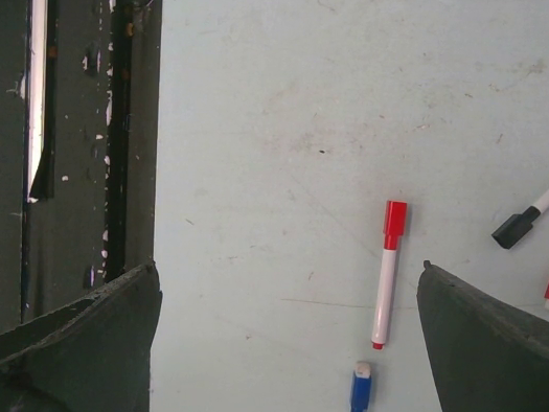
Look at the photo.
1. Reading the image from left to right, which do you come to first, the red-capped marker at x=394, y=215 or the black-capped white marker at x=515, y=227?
The red-capped marker.
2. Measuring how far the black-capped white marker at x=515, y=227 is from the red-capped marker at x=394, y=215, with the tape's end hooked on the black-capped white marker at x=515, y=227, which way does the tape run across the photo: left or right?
Left.
